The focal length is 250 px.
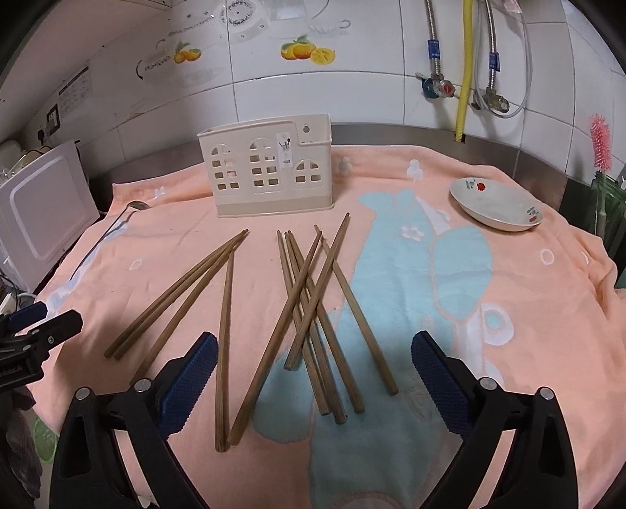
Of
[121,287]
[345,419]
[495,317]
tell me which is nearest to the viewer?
[345,419]

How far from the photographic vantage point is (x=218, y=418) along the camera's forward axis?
13.9 cm

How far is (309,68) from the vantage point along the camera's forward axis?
14.29 inches

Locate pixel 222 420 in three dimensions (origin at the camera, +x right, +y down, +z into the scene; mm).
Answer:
(-65, 118, 138)

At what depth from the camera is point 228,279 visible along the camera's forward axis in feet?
0.84

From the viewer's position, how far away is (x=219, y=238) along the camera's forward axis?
1.081 ft

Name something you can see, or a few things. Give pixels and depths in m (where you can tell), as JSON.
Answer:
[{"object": "cream holder", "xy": [270, 174], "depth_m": 0.336}, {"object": "peach towel", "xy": [533, 314]}]

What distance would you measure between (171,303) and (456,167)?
1.738 feet

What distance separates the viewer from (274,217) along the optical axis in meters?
0.37

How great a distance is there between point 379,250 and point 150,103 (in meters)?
0.57

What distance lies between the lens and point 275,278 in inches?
10.22

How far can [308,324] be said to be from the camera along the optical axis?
7.95 inches

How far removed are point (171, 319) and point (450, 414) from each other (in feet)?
0.81

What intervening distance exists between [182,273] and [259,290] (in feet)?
0.37

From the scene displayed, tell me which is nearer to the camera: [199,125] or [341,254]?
[341,254]

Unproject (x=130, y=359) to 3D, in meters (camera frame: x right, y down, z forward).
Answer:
(-0.179, 0.100, 0.174)

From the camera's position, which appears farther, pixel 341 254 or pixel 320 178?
pixel 320 178

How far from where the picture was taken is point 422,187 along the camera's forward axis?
0.43 metres
